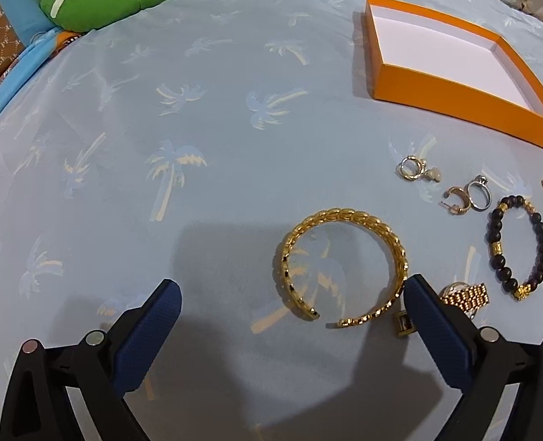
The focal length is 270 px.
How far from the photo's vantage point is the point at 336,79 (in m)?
0.195

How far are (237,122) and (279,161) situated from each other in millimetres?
46

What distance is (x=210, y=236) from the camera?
0.452ft

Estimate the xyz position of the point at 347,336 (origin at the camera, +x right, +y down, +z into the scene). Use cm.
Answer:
(3.3, 5.3, 11.1)

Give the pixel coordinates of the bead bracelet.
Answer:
(519,248)

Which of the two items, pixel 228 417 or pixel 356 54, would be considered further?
pixel 356 54

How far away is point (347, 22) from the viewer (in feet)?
0.828

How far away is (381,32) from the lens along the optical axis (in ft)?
0.786

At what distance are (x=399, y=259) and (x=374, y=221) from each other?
24mm

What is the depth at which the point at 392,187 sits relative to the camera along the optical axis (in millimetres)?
144

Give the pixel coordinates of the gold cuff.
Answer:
(341, 268)

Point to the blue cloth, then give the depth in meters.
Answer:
[210, 159], 0.161 meters

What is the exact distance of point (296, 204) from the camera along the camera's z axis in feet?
0.471

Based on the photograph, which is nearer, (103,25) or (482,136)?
(482,136)

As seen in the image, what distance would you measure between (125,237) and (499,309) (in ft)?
0.696

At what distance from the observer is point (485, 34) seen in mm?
221

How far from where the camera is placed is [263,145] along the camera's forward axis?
0.164m

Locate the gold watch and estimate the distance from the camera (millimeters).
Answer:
[465, 297], 104 millimeters

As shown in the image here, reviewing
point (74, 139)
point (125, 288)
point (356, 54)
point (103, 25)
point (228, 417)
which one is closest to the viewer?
point (228, 417)

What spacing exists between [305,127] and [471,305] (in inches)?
5.69

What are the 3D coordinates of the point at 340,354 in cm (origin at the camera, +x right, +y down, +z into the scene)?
(2.9, 6.0, 10.8)

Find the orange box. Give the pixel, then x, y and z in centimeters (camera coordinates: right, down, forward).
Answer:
(463,106), at (14.7, -8.5, 15.8)
